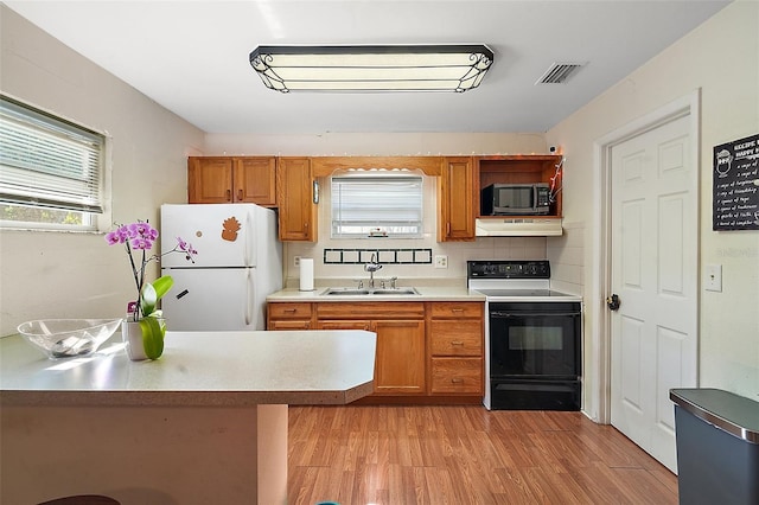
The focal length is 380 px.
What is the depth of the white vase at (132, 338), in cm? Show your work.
Edge pixels: (129, 320), (137, 361)
Actual span ≈ 15.1 cm
Span in pixels = sqrt((137 - 129)^2 + (361 - 320)^2) = 42 px
Depth = focal length * actual span / span in pixels = 380 * 15.1 / 42 = 136.6 cm
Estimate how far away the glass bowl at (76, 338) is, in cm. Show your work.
Edge pixels: (16, 328), (119, 327)
Actual span ≈ 38.7 cm
Span in pixels = sqrt((119 - 16)^2 + (328 - 327)^2) = 103 px
Depth = focal length * actual span / span in pixels = 380 * 38.7 / 103 = 142.8 cm
